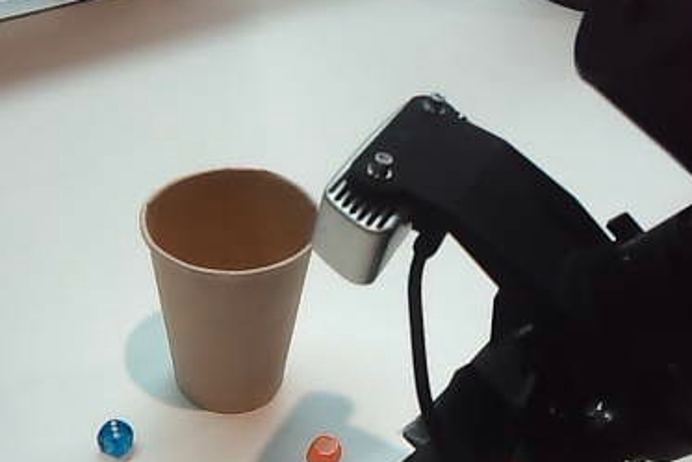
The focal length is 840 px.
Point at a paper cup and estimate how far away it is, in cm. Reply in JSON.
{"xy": [227, 232], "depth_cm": 38.6}
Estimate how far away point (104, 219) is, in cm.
49.0
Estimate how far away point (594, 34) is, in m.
0.173
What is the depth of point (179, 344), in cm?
36.6
